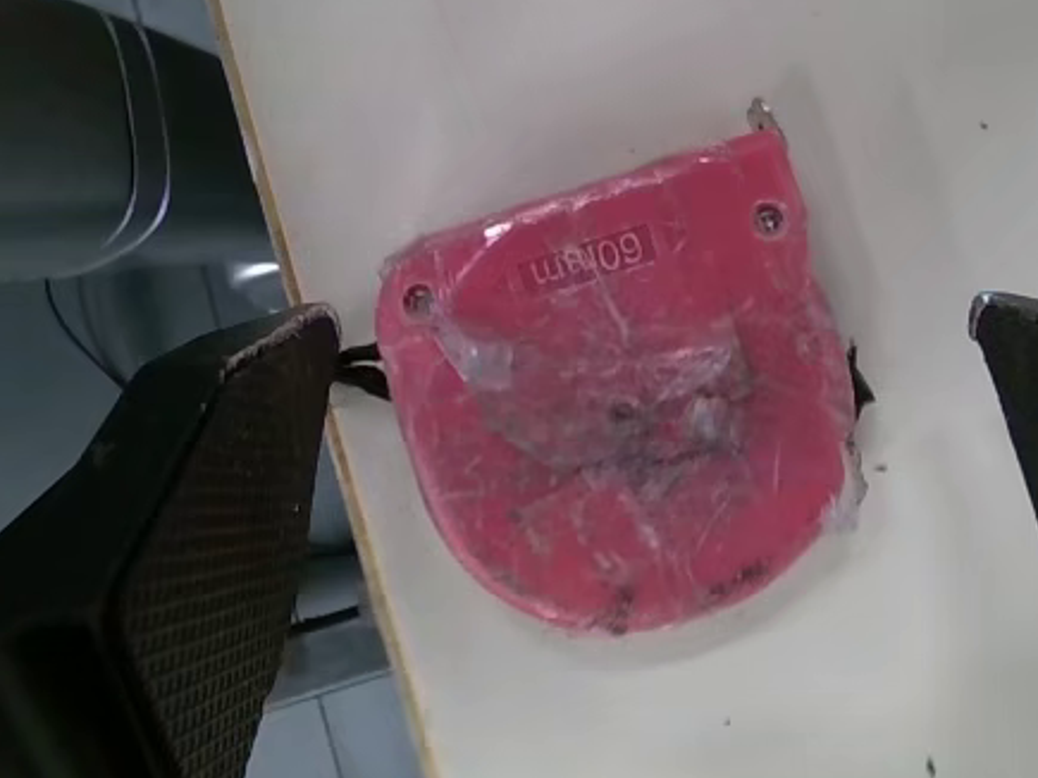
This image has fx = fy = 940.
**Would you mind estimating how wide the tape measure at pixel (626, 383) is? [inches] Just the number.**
2.2

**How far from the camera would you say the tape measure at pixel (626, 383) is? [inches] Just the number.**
4.5

